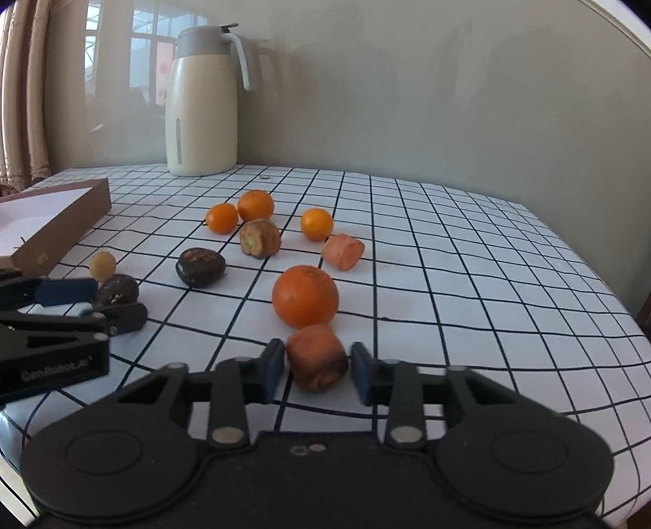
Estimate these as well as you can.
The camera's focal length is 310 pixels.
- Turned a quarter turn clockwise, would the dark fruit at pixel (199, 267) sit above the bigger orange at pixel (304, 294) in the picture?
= yes
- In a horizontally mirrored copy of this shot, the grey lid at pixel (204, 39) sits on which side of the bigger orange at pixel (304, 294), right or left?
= right
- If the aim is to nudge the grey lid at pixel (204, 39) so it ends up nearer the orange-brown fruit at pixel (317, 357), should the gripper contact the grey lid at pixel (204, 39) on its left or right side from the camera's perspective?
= left
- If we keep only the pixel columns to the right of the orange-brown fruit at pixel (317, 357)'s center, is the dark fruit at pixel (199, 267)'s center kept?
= no
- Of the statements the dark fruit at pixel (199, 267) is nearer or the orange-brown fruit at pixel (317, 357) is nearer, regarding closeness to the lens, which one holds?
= the orange-brown fruit is nearer
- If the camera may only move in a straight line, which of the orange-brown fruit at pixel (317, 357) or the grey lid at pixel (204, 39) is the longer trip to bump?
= the grey lid
